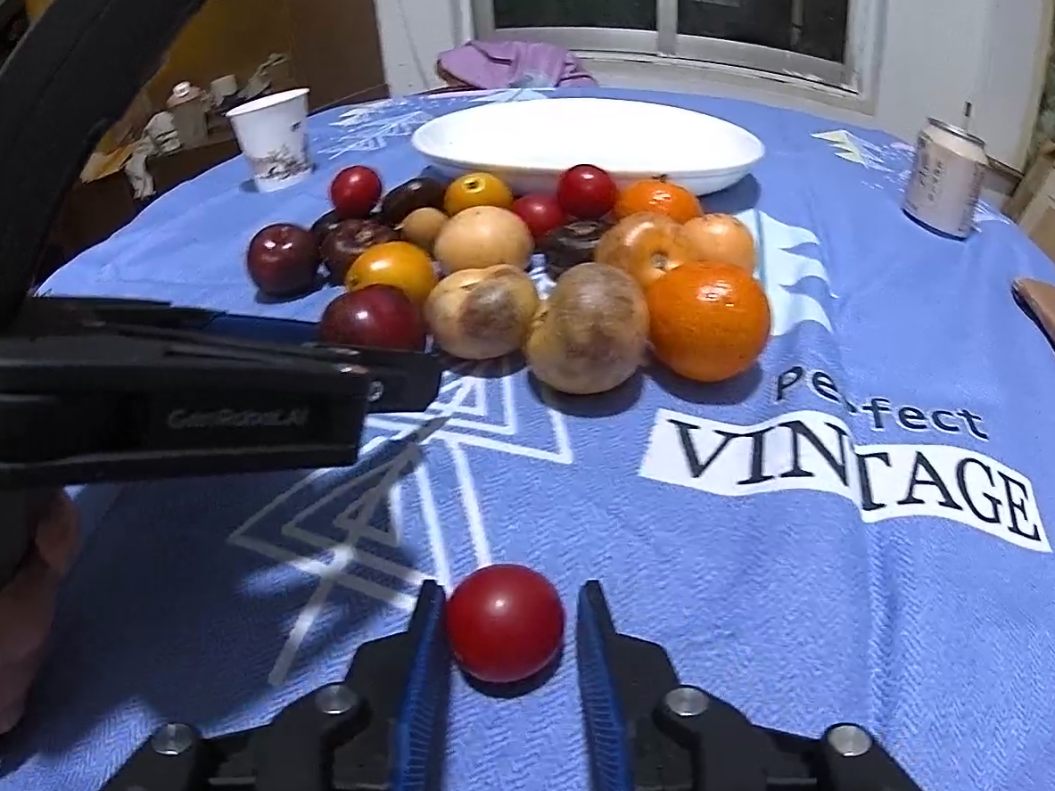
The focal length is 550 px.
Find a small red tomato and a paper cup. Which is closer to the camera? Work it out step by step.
Small red tomato: at (502, 616), depth ≈ 10.9 cm
Paper cup: at (269, 126), depth ≈ 36.3 cm
Compare the depths: 10.9 < 36.3
Closer: small red tomato
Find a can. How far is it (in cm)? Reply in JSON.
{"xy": [943, 190], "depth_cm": 28.6}
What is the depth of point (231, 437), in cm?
8.4
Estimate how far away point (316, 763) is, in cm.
6.2
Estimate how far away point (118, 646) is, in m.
0.125
